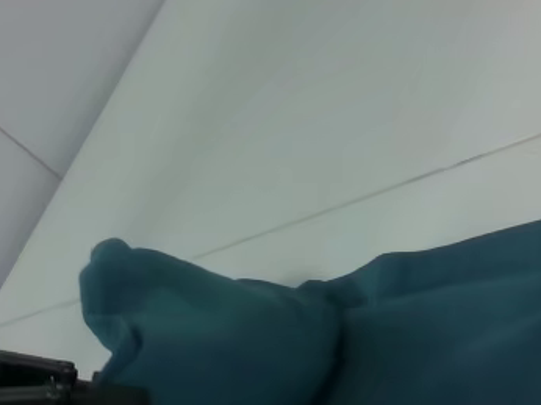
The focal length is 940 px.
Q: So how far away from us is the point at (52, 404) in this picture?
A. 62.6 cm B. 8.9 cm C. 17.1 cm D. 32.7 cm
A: D. 32.7 cm
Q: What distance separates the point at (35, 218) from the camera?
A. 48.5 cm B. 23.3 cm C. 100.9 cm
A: C. 100.9 cm
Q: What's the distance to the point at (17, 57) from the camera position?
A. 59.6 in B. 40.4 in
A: B. 40.4 in
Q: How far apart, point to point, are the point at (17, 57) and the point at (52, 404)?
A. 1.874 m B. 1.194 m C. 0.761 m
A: C. 0.761 m
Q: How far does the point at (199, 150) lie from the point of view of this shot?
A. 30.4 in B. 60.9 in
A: A. 30.4 in
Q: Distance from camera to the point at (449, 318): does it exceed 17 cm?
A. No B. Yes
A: B. Yes
